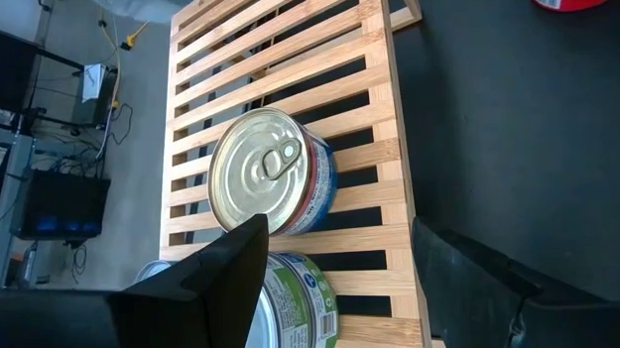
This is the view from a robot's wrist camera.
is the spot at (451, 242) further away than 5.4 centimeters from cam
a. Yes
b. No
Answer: a
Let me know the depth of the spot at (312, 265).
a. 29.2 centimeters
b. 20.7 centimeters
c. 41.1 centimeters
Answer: b
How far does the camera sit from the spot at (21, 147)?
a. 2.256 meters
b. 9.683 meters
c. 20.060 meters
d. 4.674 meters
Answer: a
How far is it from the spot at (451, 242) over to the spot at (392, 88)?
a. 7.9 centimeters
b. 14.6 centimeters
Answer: b
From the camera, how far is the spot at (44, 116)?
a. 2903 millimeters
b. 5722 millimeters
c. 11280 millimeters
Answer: a
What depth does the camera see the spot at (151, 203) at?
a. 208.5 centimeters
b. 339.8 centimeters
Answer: a
